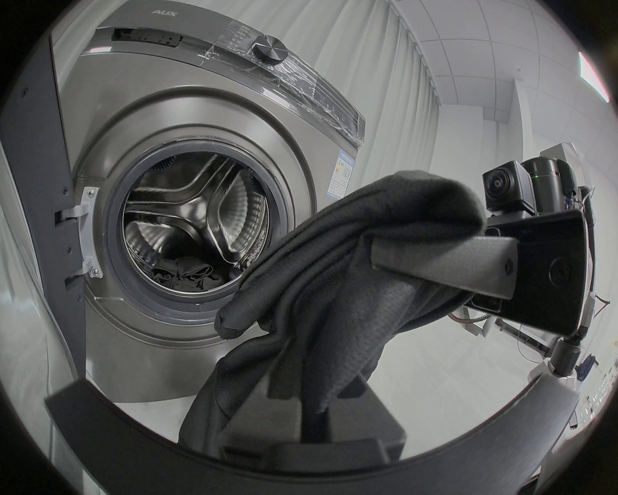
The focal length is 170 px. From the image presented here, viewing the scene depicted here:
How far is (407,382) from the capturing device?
1.807 feet

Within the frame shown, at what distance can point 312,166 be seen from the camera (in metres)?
0.315

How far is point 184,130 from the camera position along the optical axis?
0.165 metres

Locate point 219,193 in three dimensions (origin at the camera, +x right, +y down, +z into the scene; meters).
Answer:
(-0.274, -0.165, 0.467)

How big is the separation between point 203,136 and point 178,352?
0.399 metres

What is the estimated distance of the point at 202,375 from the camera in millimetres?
315

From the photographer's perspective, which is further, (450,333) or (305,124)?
(450,333)

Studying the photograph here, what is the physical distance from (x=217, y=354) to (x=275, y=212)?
354 millimetres

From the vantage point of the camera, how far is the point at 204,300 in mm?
316

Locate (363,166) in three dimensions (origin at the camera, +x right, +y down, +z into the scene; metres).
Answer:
(0.371, -0.540, 1.027)

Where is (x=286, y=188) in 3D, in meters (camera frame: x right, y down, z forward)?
(-0.041, -0.113, 0.308)

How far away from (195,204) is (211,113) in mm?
331

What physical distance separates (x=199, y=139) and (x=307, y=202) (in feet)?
0.753

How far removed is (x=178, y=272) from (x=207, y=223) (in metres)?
0.175

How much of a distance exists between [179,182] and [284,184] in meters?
0.338

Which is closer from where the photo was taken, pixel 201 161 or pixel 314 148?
pixel 314 148

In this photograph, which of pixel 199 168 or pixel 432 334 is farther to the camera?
pixel 432 334

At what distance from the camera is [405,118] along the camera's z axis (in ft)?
3.798

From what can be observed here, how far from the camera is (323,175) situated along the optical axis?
34.1 centimetres

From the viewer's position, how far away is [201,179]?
0.421 meters

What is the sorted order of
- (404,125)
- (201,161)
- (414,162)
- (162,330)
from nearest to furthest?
(162,330) → (201,161) → (404,125) → (414,162)

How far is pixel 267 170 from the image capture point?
26.4cm

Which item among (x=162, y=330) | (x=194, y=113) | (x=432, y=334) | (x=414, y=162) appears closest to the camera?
(x=194, y=113)
